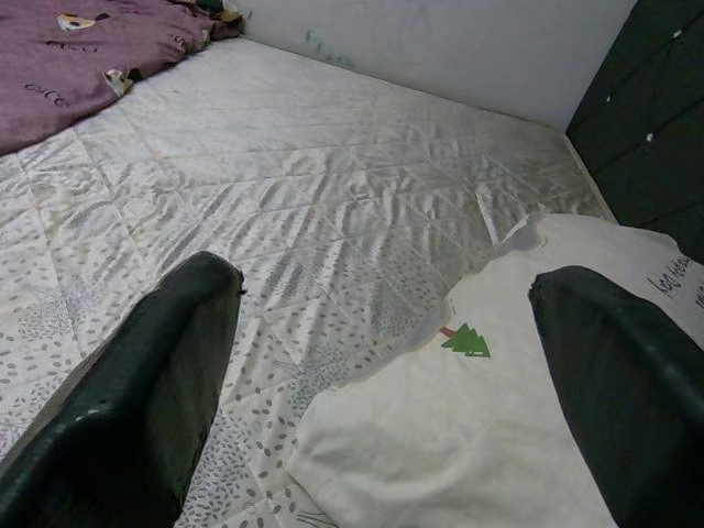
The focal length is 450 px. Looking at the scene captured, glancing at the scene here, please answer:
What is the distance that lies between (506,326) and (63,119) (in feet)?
2.615

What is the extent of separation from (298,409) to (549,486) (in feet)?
0.811

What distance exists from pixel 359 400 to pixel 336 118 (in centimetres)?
80.5

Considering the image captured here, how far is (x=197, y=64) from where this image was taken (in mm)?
1117

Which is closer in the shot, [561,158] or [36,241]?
[36,241]

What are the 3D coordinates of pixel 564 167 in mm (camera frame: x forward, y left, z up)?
(1138, -549, 241)

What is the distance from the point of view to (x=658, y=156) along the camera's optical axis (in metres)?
0.906

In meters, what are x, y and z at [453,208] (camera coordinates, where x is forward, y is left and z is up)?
(0.869, -0.202, 0.104)

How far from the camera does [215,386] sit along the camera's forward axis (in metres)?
0.088

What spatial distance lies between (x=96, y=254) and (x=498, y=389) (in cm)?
50.4

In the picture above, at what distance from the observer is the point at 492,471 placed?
33.4cm

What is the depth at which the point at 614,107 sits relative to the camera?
111.2 centimetres

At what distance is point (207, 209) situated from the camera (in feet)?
2.268

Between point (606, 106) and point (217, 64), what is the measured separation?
3.303 feet

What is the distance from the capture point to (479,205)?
90.3 centimetres

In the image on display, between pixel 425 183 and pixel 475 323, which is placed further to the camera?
pixel 425 183

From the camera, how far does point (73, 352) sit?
1.522 ft

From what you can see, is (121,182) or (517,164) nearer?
(121,182)

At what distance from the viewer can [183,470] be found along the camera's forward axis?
2.92 inches

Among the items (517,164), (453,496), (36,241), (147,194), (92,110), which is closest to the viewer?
(453,496)

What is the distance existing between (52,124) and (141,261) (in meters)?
0.373

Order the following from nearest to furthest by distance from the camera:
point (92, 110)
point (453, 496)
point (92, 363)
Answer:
1. point (92, 363)
2. point (453, 496)
3. point (92, 110)

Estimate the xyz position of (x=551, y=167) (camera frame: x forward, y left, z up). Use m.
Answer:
(1.122, -0.508, 0.238)
